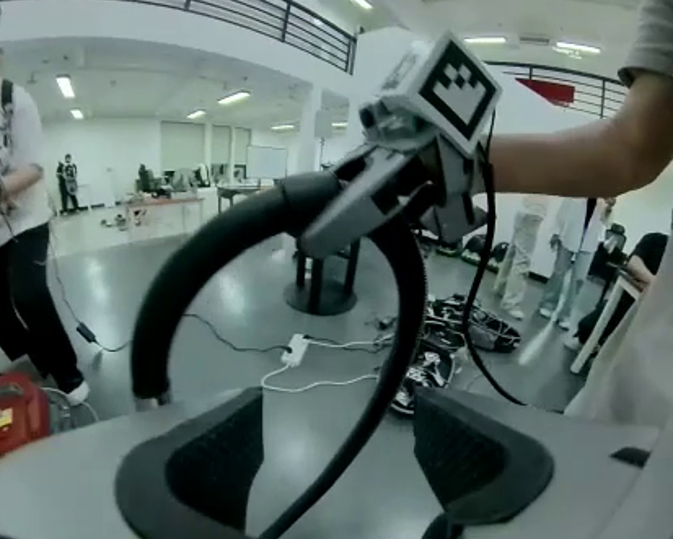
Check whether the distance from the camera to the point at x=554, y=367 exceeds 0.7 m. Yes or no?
Yes.
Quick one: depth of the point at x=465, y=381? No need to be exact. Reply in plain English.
The range from the camera to the point at x=465, y=381 is 1.2 m.
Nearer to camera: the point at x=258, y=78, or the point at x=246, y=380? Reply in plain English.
The nearer to the camera, of the point at x=258, y=78 and the point at x=246, y=380, is the point at x=246, y=380.
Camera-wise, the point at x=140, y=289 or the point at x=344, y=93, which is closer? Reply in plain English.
In the comparison between the point at x=140, y=289 and the point at x=344, y=93, the closer to the camera is the point at x=140, y=289.
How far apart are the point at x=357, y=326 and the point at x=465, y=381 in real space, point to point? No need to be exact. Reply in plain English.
The distance of the point at x=357, y=326 from the point at x=465, y=381 is about 0.8 m.
